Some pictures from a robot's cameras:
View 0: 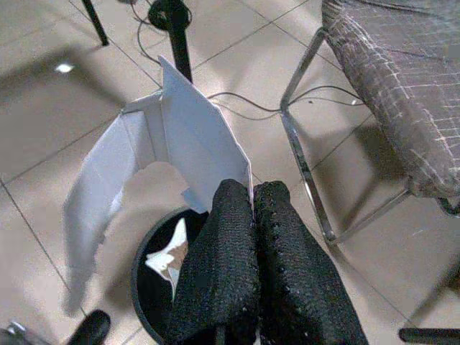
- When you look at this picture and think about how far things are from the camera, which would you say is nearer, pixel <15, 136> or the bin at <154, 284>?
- The bin at <154, 284>.
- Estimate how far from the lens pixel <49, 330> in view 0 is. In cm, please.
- 63.8 centimeters.
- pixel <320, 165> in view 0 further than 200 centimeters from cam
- Nope.
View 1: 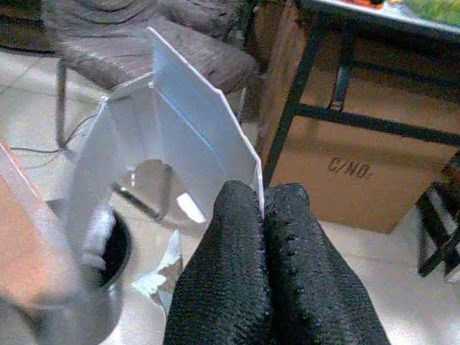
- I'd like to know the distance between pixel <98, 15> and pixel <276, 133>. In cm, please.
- 60.3 centimeters.
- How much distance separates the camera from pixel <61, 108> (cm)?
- 108.5 centimeters.
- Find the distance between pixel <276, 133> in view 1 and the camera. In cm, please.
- 80.7 centimeters.
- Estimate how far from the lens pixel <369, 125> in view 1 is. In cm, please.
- 77.1 centimeters.
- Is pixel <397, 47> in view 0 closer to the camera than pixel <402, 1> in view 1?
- Yep.
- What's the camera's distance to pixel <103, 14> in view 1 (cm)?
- 99.5 centimeters.
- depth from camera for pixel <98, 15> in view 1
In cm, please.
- 98.7 centimeters.
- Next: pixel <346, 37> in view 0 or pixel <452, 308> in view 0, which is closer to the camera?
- Pixel <346, 37> in view 0.
